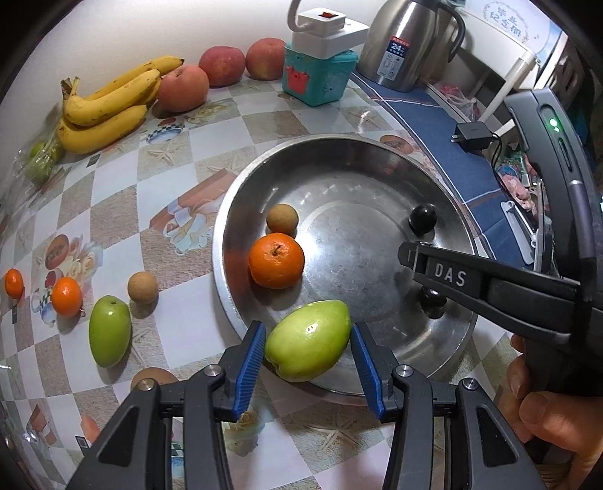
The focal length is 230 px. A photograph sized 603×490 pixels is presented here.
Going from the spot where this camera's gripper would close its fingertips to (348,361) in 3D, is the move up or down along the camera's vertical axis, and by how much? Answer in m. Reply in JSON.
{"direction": "down", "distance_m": 0.038}

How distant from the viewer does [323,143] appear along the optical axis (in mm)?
197

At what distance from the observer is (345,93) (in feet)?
0.958

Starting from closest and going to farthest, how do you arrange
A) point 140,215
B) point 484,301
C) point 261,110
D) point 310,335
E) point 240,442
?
1. point 484,301
2. point 310,335
3. point 240,442
4. point 140,215
5. point 261,110

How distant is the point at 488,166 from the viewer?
1.021ft

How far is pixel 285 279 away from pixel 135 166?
0.216 m

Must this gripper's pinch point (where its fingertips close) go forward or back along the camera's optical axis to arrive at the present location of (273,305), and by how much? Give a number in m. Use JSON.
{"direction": "forward", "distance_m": 0.039}

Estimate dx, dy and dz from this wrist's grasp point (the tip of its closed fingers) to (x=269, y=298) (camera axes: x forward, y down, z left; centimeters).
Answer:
(3.9, -1.0, 2.6)

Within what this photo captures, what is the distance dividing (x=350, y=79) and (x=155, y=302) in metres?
0.451

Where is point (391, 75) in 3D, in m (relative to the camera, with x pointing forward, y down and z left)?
(0.308, -0.364, -0.163)

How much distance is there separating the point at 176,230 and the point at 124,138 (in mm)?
190

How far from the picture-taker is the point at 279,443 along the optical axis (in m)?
0.136

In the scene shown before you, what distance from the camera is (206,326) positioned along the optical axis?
0.158 m

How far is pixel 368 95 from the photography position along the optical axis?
0.302 metres

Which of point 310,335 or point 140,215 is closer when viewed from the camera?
point 310,335

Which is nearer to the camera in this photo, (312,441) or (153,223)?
(312,441)

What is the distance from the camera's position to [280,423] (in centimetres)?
14.2

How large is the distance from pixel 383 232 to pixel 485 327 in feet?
0.535

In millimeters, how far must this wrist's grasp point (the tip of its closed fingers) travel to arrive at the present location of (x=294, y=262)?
44

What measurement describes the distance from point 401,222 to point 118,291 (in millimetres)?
275

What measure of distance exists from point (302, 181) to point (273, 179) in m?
0.030

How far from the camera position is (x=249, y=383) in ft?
0.265

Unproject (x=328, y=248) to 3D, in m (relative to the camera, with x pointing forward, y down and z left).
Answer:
(0.194, -0.014, -0.020)

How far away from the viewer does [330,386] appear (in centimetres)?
13.2

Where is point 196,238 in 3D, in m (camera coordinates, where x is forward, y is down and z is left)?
(0.178, -0.023, 0.092)

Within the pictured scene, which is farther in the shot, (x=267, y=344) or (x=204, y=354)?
(x=204, y=354)

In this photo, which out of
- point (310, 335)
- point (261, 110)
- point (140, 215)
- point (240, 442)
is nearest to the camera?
point (310, 335)
